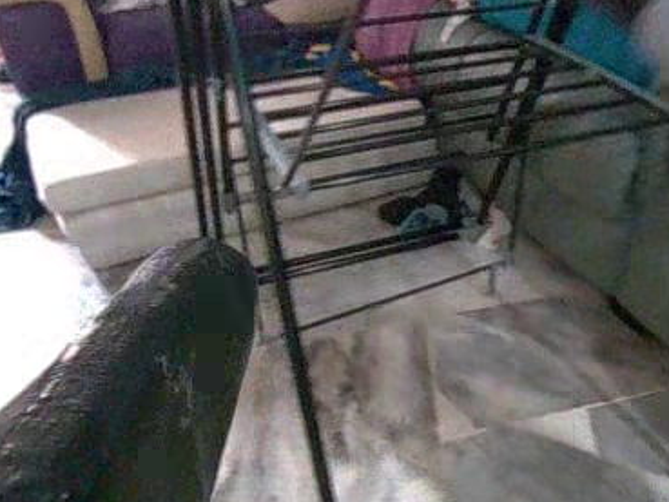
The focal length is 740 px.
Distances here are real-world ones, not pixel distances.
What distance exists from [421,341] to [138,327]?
4.019ft

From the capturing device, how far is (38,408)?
0.216 ft

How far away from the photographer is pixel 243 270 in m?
0.101

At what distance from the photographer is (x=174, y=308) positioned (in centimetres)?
7.9

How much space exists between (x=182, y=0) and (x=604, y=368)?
0.844 meters

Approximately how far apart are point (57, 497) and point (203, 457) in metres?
0.026

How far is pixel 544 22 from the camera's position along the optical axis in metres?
1.169

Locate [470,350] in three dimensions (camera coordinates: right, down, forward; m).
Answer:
(0.235, 0.171, 1.249)

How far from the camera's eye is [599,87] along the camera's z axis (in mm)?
1072

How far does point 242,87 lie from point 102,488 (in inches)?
27.43

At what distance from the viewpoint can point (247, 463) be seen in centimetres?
108.3

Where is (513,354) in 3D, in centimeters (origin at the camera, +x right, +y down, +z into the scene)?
(30.6, 17.6, 123.0)

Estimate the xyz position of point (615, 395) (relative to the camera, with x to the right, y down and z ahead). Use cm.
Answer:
(44.7, 23.2, 112.7)

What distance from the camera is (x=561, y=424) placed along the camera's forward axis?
1.091 metres

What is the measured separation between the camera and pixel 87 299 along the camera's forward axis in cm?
143.1

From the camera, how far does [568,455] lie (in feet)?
3.412

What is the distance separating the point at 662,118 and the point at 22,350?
1.083 metres
